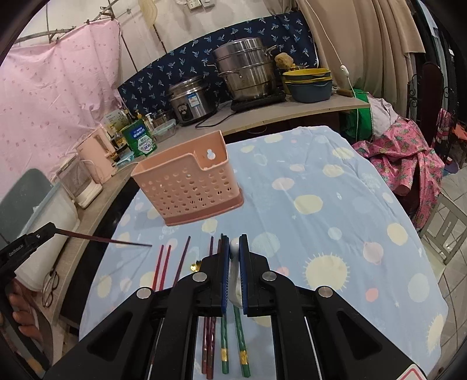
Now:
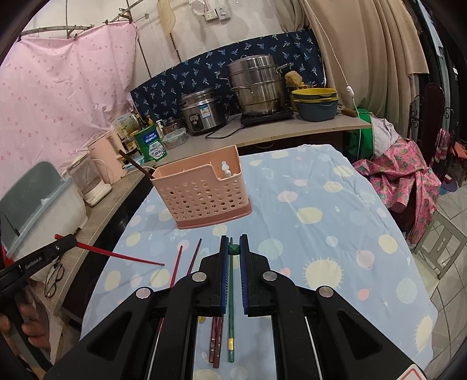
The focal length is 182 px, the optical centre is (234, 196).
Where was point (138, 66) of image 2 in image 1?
[124, 62]
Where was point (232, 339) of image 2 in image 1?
[225, 349]
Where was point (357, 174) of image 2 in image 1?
[358, 156]
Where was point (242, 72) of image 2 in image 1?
[229, 57]
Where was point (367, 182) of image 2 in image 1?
[370, 164]
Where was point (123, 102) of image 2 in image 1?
[110, 99]
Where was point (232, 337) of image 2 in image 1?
[225, 347]
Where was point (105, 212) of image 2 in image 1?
[96, 214]
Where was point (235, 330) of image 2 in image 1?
[229, 339]
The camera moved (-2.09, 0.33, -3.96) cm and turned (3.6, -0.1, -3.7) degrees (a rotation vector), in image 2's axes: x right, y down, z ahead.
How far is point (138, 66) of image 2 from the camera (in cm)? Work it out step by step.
In image 1: (124, 62)
Lens distortion: too large to triangulate
Depth ≈ 105.4 cm
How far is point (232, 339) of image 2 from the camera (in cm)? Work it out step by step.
In image 1: (225, 349)
Lens distortion: too large to triangulate
Depth ≈ 19.8 cm
